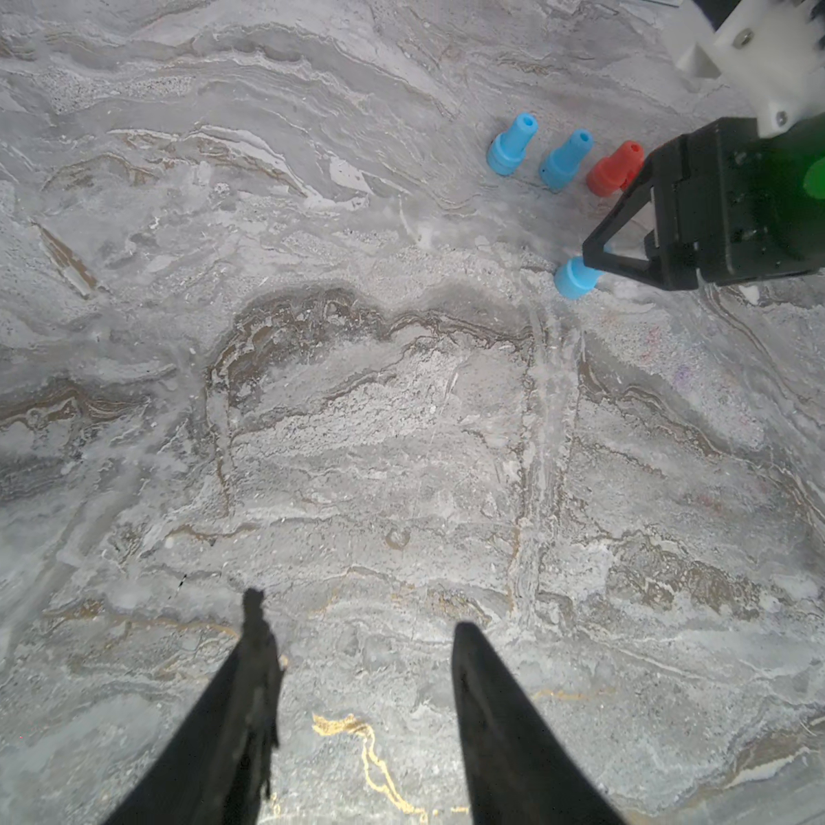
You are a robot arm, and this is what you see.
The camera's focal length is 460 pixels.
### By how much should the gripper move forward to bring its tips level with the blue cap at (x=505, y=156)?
12.9in

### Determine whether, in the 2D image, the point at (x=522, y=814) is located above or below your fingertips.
below

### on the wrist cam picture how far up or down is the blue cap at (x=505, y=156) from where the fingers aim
up: 3.0in

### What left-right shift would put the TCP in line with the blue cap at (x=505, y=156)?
right: 4.2in

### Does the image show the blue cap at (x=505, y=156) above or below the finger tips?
above

